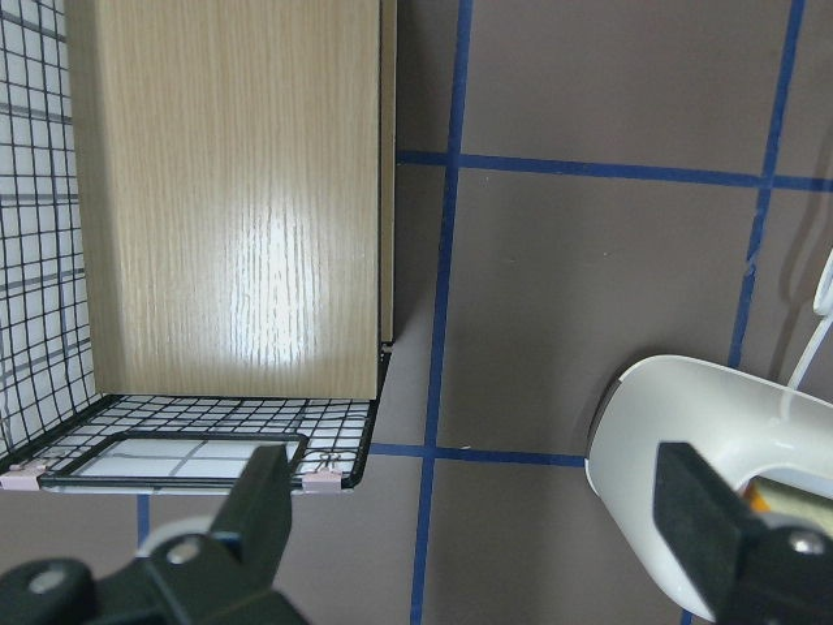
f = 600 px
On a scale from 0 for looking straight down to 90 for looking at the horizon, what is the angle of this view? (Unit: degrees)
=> 7 degrees
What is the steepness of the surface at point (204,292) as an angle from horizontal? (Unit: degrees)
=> 1 degree
